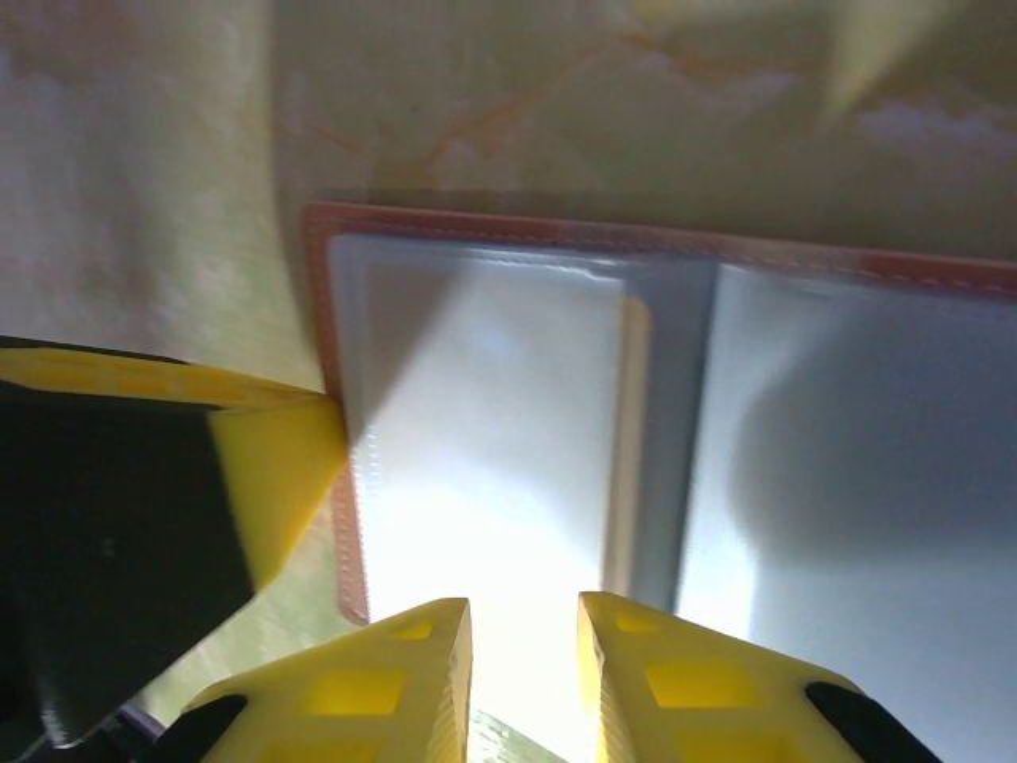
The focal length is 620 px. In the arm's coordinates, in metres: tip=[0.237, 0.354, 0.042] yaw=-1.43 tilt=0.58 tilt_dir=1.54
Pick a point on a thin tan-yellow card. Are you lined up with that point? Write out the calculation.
Thin tan-yellow card: at (633, 422)
Going straight down, the gripper lands at: (589, 552)
Offset right in the image: about 0.007 m
Offset up in the image: about 0.026 m
Image right, in the arm's axes = (cos(yaw), sin(yaw)) = (cos(-1.43), sin(-1.43)) = (0.140, -0.990)
Image up, in the arm's axes = (-sin(yaw), cos(yaw)) = (0.990, 0.140)
Move = offset right * image right + offset up * image up = 0.007 * (0.140, -0.990) + 0.026 * (0.990, 0.140) = (0.027, -0.003) m
Target = tip + move = (0.237, 0.354) + (0.027, -0.003) = (0.264, 0.351) m
Length of the move = sqrt(0.027^2 + (-0.003)^2) = 0.027 m
Lined up (within 0.02 m)? 0.027 >= 0.02, so no
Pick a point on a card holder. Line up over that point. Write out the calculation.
Card holder: at (668, 429)
Going straight down, the gripper lands at: (589, 552)
Offset right in the image: about 0.013 m
Offset up in the image: about 0.025 m
Image right, in the arm's axes = (cos(yaw), sin(yaw)) = (cos(-1.43), sin(-1.43)) = (0.140, -0.990)
Image up, in the arm's axes = (-sin(yaw), cos(yaw)) = (0.990, 0.140)
Move = offset right * image right + offset up * image up = 0.013 * (0.140, -0.990) + 0.025 * (0.990, 0.140) = (0.027, -0.009) m
Target = tip + move = (0.237, 0.354) + (0.027, -0.009) = (0.264, 0.345) m
Length of the move = sqrt(0.027^2 + (-0.009)^2) = 0.028 m
Lined up to begin with (within 0.02 m)? 0.028 >= 0.02, so no
